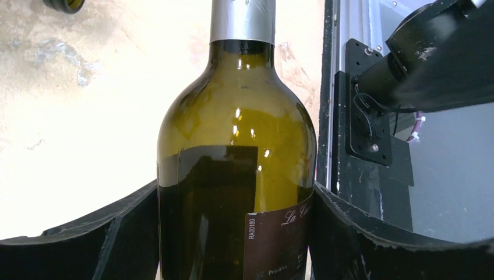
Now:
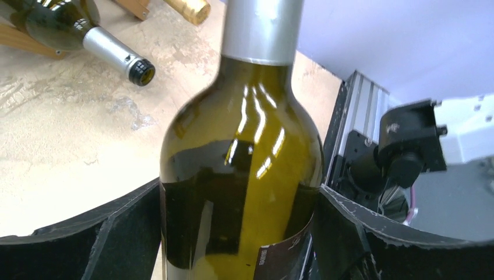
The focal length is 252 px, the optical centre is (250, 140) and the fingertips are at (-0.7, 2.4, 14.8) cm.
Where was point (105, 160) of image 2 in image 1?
[54, 137]
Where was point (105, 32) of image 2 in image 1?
out of view
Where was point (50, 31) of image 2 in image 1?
out of view
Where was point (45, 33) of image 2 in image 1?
out of view
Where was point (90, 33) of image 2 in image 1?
out of view
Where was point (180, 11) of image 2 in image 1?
out of view
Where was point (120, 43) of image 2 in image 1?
out of view
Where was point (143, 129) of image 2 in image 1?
[96, 83]
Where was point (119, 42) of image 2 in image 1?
out of view
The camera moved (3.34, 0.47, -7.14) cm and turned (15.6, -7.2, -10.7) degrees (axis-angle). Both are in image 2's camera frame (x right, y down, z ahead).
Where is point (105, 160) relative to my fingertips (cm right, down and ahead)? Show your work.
In image 1: (54, 137)
Lens distortion: small
Without the rotation = (54, 137) rotated by (-15.6, 7.2, 10.7) degrees = (96, 172)
Parallax in y = 172 − 160 = 12 px
Pixels from centre = 172 − 140 = 32 px
Depth = (focal length × move down − pixels from centre × move ahead) / parallax = (252 × 0.47 − 32 × (-7.14)) / 12 = (118.44 − (-228.48)) / 12 = 346.92 / 12 = 28.9 cm
Right of the camera ≈ -16.8 cm
Down from the camera ≈ 2.2 cm
From the fingertips = (right, down, depth) − fingertips = (-16.8, 2.2, 28.9) − (-0.7, 2.4, 14.8) = (-16.1, -0.2, 14.1) cm
Between the fingers? no
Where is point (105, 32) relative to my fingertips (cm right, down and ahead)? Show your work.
In image 1: out of view, so can't triangulate
Depth ≈ 25.7 cm
Right of the camera ≈ -14.9 cm
Down from the camera ≈ -11.2 cm
From the fingertips = (right, down, depth) − fingertips = (-14.9, -11.2, 25.7) − (-0.7, 2.4, 14.8) = (-14.2, -13.6, 10.9) cm
Between the fingers? no
